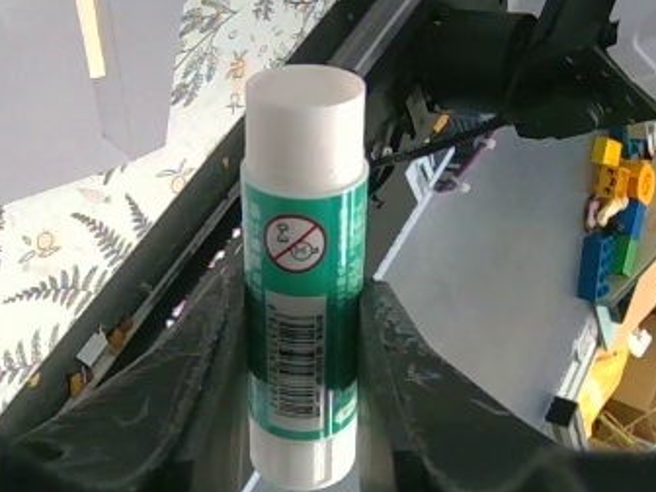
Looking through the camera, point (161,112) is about 14.3 inches away.
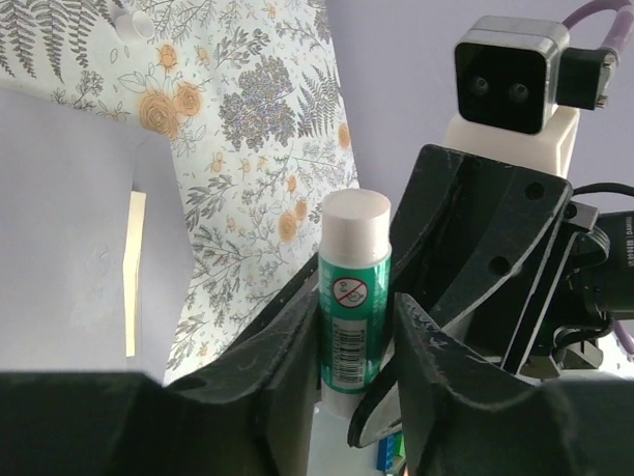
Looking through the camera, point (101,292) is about 13.8 inches away.
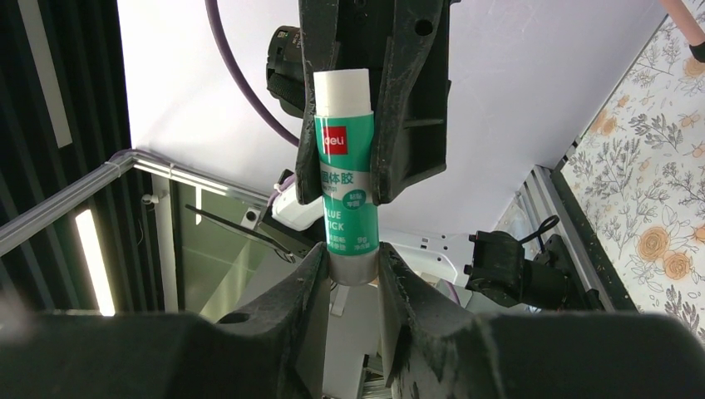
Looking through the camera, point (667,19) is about 19.1 inches away.
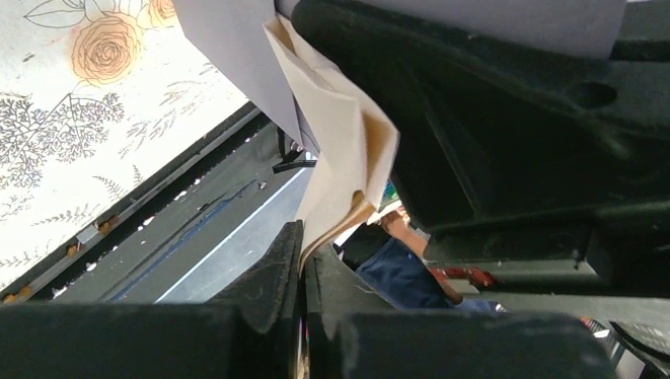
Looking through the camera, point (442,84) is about 4.3 inches away.
